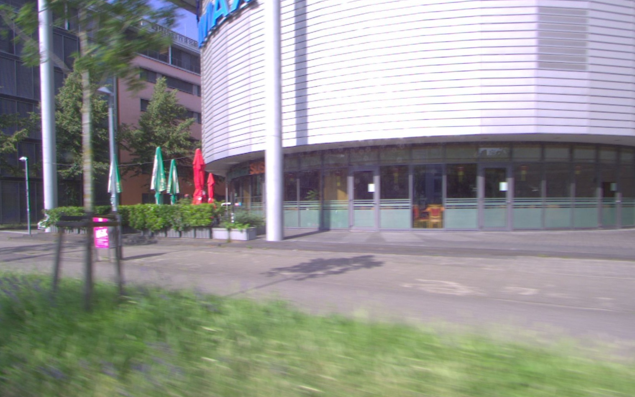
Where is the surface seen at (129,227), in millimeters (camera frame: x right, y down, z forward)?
(-9265, 1366, 20310)

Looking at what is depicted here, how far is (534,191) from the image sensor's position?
950 inches

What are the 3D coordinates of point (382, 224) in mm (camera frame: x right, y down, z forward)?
(2572, 1013, 16297)

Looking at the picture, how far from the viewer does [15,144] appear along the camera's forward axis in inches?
1213

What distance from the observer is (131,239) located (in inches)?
695

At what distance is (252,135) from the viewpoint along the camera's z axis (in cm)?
1783

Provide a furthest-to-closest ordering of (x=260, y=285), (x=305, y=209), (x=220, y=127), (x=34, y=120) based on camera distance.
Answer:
1. (x=34, y=120)
2. (x=305, y=209)
3. (x=220, y=127)
4. (x=260, y=285)

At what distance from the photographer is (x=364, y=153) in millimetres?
17089

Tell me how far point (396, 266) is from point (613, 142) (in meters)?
12.2

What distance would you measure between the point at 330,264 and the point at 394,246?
9.25ft

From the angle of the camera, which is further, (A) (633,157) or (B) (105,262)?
(A) (633,157)

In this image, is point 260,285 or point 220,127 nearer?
point 260,285

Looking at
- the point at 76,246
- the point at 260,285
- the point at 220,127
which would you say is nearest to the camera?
the point at 260,285

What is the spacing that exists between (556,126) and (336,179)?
8.35 metres

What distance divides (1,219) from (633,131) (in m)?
43.9

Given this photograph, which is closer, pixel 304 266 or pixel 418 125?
pixel 304 266

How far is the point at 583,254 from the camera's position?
9.45 m

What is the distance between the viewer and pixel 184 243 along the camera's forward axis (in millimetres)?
15819

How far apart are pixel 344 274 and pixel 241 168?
14.2 m

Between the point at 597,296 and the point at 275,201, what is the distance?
10.2 metres

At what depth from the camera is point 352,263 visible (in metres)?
9.75

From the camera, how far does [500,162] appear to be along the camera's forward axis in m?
15.4

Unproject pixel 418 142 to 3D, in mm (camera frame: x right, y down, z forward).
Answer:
(3793, -2020, 15488)
